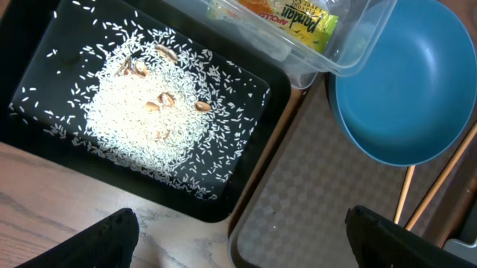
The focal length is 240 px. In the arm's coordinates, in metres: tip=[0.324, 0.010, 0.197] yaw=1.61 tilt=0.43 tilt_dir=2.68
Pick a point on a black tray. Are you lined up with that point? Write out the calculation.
Black tray: at (25, 21)
Where the gripper would land: (202, 148)
Offset right in the image ≈ -0.171 m
Offset up in the image ≈ 0.129 m
Image right, in the arm's axes = (cos(yaw), sin(yaw)) = (cos(1.61), sin(1.61)) = (-0.039, 0.999)
Image up, in the arm's axes = (-sin(yaw), cos(yaw)) = (-0.999, -0.039)
Move = offset right · image right + offset up · image up = -0.171 · (-0.039, 0.999) + 0.129 · (-0.999, -0.039) = (-0.122, -0.176) m
New position = tip + move = (0.324, 0.010) + (-0.122, -0.176) = (0.202, -0.166) m
Length of the move = √((-0.122)² + (-0.176)²) = 0.214 m
Lined up (within 0.02 m)? 0.214 ≥ 0.02, so no
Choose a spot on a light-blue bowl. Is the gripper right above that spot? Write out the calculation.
Light-blue bowl: at (403, 103)
Where the gripper would land: (202, 148)
Offset right in the image ≈ 0.282 m
Offset up in the image ≈ 0.061 m
Image right, in the arm's axes = (cos(yaw), sin(yaw)) = (cos(1.61), sin(1.61)) = (-0.039, 0.999)
Image up, in the arm's axes = (-sin(yaw), cos(yaw)) = (-0.999, -0.039)
Move = offset right · image right + offset up · image up = 0.282 · (-0.039, 0.999) + 0.061 · (-0.999, -0.039) = (-0.072, 0.279) m
New position = tip + move = (0.324, 0.010) + (-0.072, 0.279) = (0.252, 0.289) m
Length of the move = √((-0.072)² + 0.279²) = 0.288 m
Lined up (within 0.02 m)? 0.288 ≥ 0.02, so no
